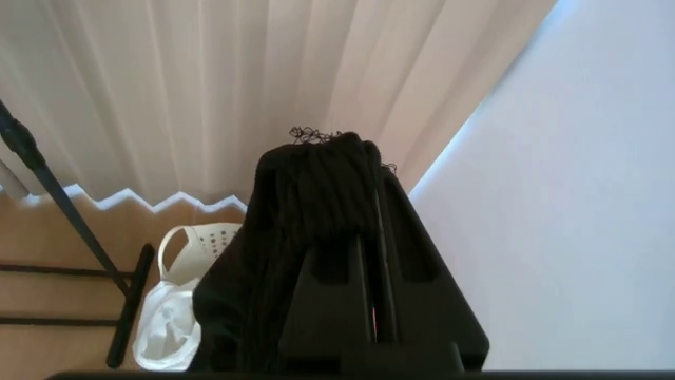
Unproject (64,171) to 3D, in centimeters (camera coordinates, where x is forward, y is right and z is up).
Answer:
(122.7, -98.2, 6.2)

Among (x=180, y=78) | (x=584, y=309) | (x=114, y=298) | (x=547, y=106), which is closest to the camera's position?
(x=584, y=309)

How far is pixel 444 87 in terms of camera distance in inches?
38.14

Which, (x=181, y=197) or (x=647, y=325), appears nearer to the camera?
(x=647, y=325)

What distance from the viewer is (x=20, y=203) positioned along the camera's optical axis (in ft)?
4.132

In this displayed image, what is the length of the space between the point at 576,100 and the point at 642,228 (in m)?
0.293

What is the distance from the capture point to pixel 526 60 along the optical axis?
2.858 feet

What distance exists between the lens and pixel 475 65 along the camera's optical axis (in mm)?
912

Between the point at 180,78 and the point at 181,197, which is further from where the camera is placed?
the point at 181,197

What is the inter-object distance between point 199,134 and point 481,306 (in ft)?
3.175

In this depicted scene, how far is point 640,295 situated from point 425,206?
733 mm

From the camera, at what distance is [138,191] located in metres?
1.353

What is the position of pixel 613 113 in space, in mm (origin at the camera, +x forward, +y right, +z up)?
(641, 515, 141)

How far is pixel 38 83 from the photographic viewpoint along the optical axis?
0.894 meters

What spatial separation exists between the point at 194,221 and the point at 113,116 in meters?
0.508

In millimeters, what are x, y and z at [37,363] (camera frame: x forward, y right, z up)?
(1014, -895, -521)

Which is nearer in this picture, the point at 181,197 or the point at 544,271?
the point at 544,271

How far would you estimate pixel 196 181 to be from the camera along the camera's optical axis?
1306 millimetres

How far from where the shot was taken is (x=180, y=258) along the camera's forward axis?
99.8 centimetres

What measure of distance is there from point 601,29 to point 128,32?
41.33 inches

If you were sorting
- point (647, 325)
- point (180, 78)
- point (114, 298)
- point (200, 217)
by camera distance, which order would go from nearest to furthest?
point (647, 325) → point (180, 78) → point (114, 298) → point (200, 217)

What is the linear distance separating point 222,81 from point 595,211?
91.8 centimetres

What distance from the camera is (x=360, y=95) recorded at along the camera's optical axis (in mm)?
984
